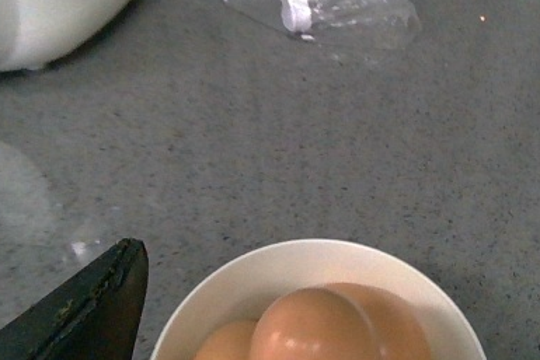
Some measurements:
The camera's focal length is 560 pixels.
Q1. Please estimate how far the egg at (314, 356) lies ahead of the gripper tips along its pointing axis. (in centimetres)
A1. 3.0

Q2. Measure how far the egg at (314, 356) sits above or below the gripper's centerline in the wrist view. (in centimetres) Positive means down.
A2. 6.6

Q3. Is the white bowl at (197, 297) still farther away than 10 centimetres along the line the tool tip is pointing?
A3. no

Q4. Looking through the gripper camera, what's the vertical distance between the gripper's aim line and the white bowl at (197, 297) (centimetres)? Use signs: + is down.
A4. 8.7

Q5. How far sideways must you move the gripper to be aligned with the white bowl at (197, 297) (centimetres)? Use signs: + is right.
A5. -5.4

